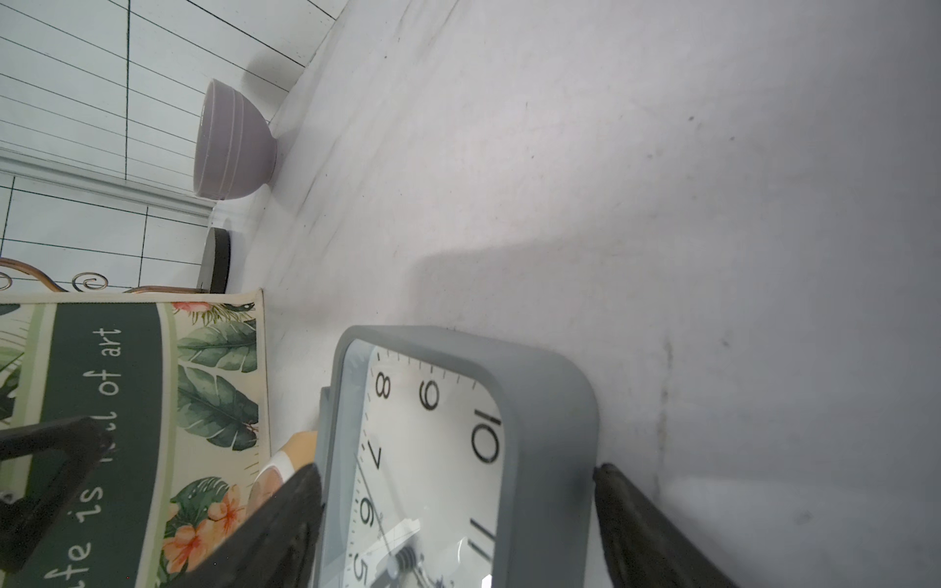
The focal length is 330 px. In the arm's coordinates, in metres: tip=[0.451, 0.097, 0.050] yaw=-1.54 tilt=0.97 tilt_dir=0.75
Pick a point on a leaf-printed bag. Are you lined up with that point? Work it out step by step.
Leaf-printed bag: pixel (102, 407)
Where the gripper would land if lowered straight down: (469, 478)
Offset right in the image ≈ -0.284 m
Offset up in the image ≈ 0.001 m
Image right, in the arm's axes = (cos(yaw), sin(yaw)) = (cos(-1.54), sin(-1.54)) = (0.031, -1.000)
Image up, in the arm's axes = (-sin(yaw), cos(yaw)) = (1.000, 0.031)
Move = offset right × image right + offset up × image up = -0.284 × (0.031, -1.000) + 0.001 × (1.000, 0.031) = (-0.008, 0.284) m
New position = tip + move = (0.451, 0.097) + (-0.008, 0.284) = (0.443, 0.381) m
Distance to move = √((-0.008)² + 0.284²) = 0.284 m
Lined up (within 0.02 m)? 0.284 ≥ 0.02, so no
